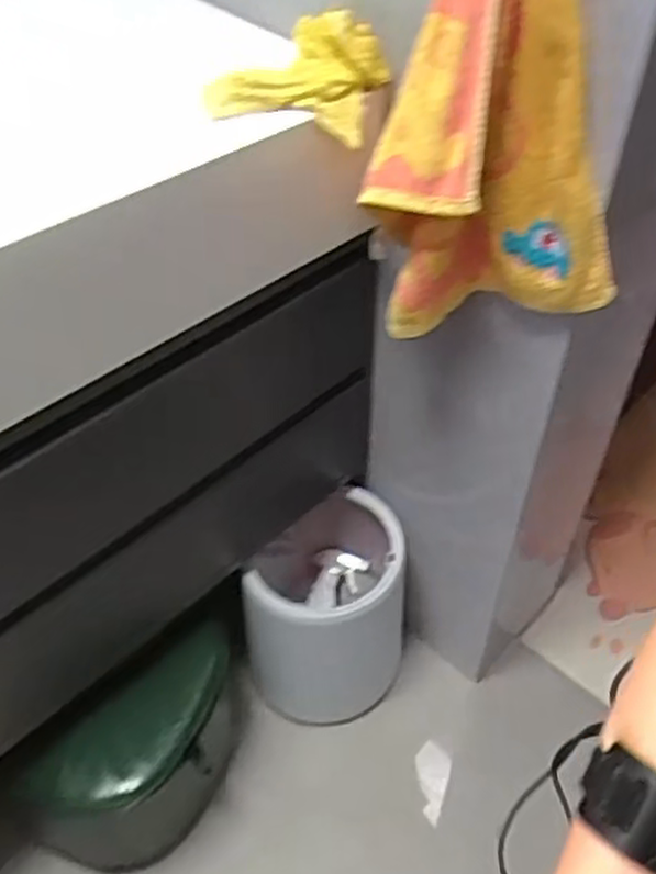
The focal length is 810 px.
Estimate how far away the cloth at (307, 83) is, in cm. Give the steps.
Edges: (208, 84), (390, 84)
Physical size ≈ 16.3 cm
Size in pixels = 390 − 208 = 182 px
Distance from the camera = focal length × physical size ÷ size in pixels = 810 × 16.3 ÷ 182 = 72.5 cm
